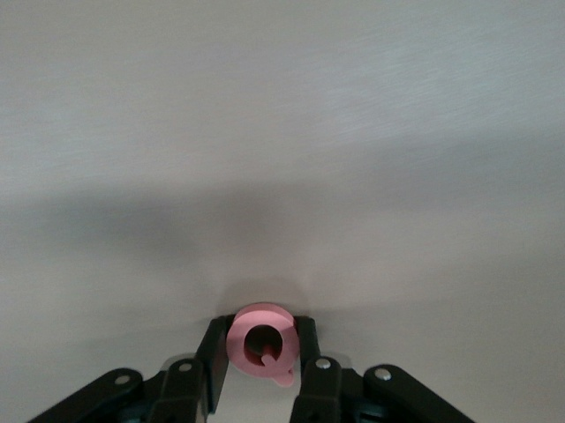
lens-to-point (x=344, y=77) distance = 140 millimetres.
depth reading for point (x=387, y=299) = 156 millimetres.
point (x=476, y=266) depth estimate = 154 millimetres.
est. distance point (x=434, y=248) to point (x=387, y=299) = 32 millimetres.
point (x=223, y=140) depth estimate = 145 millimetres.
camera-to-point (x=61, y=364) distance = 162 millimetres.
